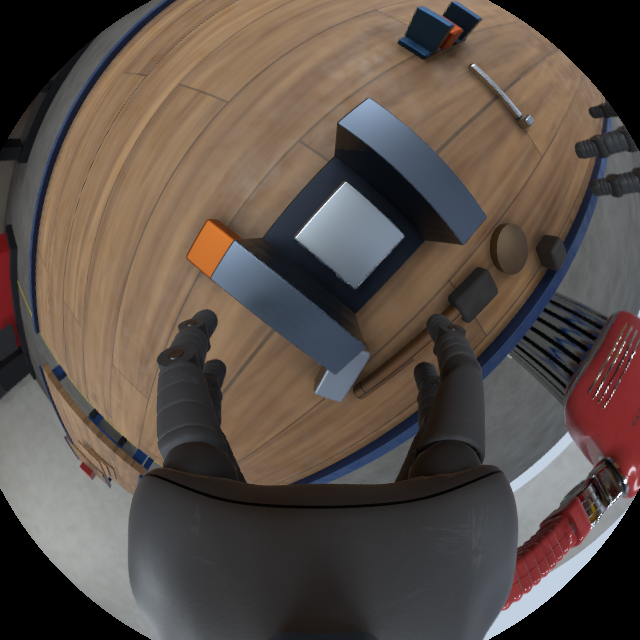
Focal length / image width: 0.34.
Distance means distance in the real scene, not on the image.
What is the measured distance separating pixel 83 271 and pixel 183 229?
0.320 meters

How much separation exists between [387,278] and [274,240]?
0.134 metres

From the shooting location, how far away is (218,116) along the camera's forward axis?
17.6 cm

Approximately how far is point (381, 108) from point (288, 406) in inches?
15.69

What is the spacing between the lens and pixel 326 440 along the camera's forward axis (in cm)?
37.4

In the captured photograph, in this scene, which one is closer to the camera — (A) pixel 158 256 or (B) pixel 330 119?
(B) pixel 330 119

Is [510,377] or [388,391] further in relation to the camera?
[510,377]

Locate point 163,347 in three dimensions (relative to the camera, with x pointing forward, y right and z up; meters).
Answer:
(0.310, -0.273, -0.048)

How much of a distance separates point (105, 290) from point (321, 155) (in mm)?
443

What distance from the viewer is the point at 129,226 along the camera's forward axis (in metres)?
0.231

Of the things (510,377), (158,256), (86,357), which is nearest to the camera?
(158,256)

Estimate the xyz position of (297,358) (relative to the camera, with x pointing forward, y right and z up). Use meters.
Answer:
(0.304, -0.032, -0.054)

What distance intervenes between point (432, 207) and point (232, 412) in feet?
1.375

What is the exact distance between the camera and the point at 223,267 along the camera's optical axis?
15.9cm

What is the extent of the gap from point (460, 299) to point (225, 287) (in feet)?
0.866

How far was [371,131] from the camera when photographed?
115 mm

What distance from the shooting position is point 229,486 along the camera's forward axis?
3.0 cm

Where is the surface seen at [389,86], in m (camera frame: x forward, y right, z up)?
(0.155, 0.091, 0.305)

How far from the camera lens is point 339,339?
0.179 meters

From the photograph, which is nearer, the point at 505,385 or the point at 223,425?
the point at 223,425

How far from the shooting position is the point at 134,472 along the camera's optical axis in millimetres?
711

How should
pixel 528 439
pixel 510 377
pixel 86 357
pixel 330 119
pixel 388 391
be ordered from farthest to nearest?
1. pixel 528 439
2. pixel 510 377
3. pixel 86 357
4. pixel 388 391
5. pixel 330 119

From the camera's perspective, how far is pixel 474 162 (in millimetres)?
187
